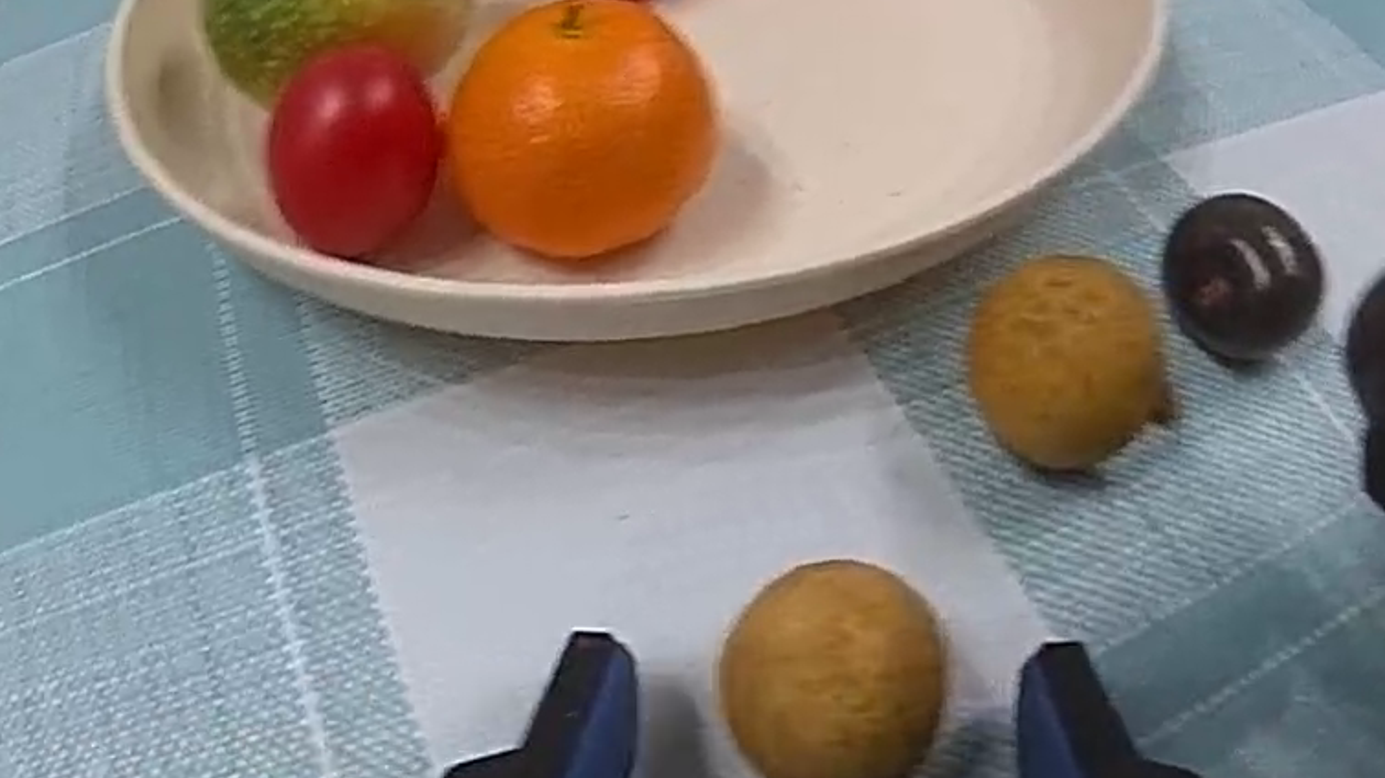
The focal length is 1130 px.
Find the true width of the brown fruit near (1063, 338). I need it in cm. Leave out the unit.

3.0

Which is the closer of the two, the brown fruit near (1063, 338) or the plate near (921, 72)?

brown fruit

